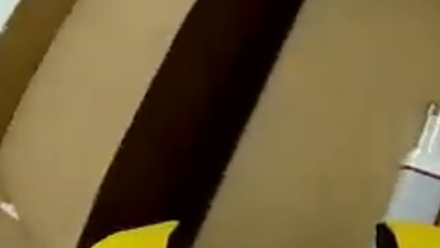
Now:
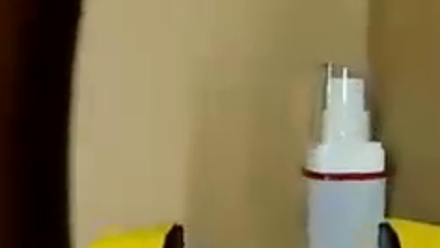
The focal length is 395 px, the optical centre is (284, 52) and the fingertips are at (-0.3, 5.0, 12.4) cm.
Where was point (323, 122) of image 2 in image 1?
[421, 138]
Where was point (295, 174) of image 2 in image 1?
[394, 167]
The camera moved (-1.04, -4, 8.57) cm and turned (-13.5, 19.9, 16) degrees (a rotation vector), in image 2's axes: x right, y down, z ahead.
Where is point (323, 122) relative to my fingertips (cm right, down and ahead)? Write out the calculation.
Match in image 1: (421, 138)
Lens distortion: large, but it has little effect on this depth
Corrected for the turn = (421, 138) rotated by (13.5, -19.9, -16) degrees = (283, 22)
Parallax in y = 22 - 122 = -100 px
Pixels from centre = 22 - 52 = -30 px
Depth = (focal length × move down - pixels from centre × move ahead) / parallax = (395 × (-4) - (-30) × 8.57) / (-100) = (-1580 - (-257.1)) / (-100) = -1322.9 / (-100) = 13.2 cm
Right of the camera = (x - centre x) × depth / focal length = (323 - 284) × 13.2 / 395 = 1.3 cm
Down from the camera = (y - centre y) × depth / focal length = (122 - 52) × 13.2 / 395 = 2.3 cm
Offset = (right, down, depth) - fingertips = (1.3, 2.3, 13.2) - (-0.3, 5.0, 12.4) = (1.6, -2.7, 0.8) cm
Between the fingers? no
